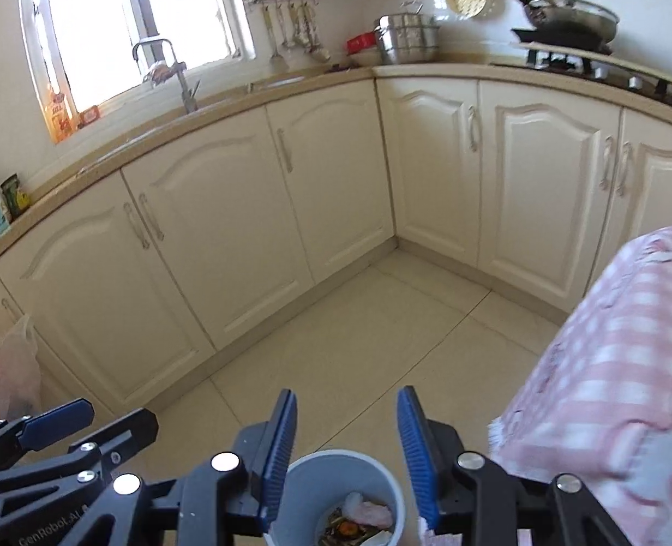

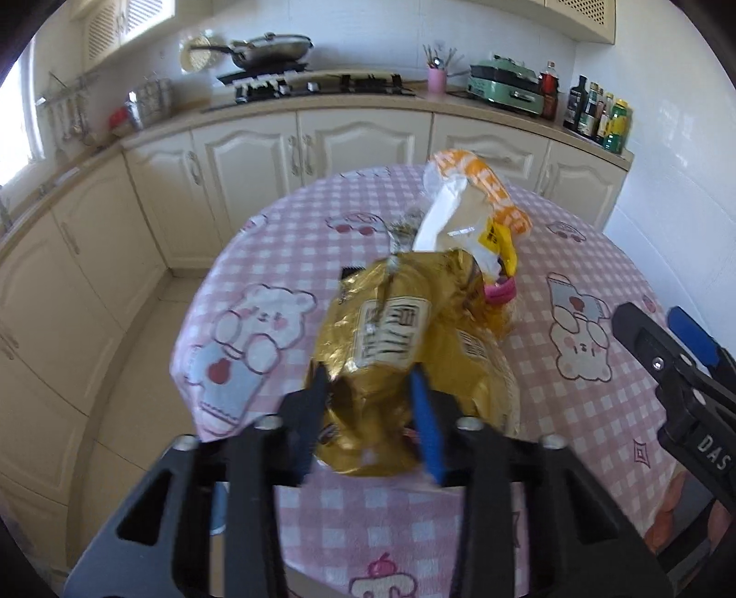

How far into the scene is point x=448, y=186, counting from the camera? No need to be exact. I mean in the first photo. Point x=448, y=186 sits about 108cm away.
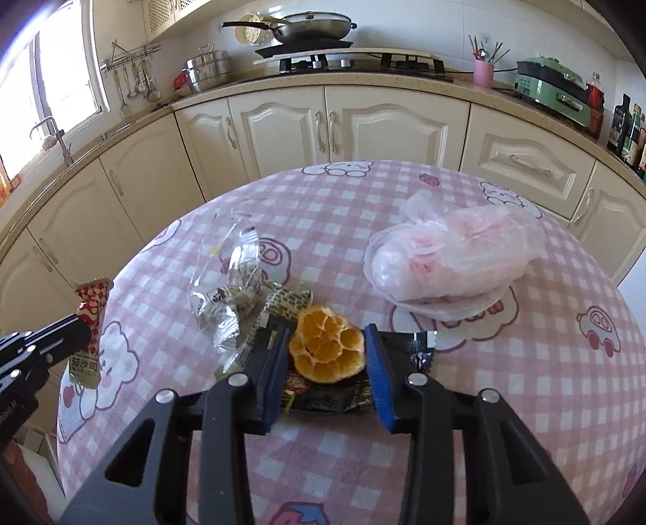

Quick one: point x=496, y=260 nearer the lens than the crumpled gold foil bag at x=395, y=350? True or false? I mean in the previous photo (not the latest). false
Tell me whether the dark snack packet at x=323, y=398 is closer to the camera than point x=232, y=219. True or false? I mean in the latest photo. true
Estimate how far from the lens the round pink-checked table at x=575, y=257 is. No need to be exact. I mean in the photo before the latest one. The depth is 29cm.
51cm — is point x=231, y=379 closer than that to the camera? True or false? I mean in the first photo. false
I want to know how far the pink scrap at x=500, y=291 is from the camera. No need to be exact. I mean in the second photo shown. I'd say 19cm.
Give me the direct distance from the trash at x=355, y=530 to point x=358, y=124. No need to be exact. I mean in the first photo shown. About 119cm.
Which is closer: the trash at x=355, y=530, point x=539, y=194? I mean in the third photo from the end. The trash at x=355, y=530 is the nearer one.
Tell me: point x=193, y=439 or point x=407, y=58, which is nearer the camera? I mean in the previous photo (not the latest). Point x=193, y=439, it seems.
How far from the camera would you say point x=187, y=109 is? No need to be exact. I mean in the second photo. It's roughly 106cm from the lens.
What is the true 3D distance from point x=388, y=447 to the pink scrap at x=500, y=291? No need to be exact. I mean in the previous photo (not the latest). Straight line: 14cm.
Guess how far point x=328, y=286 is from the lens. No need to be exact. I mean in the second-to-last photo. Close to 25cm.
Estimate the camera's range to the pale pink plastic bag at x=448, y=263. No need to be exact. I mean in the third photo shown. 12cm or so.
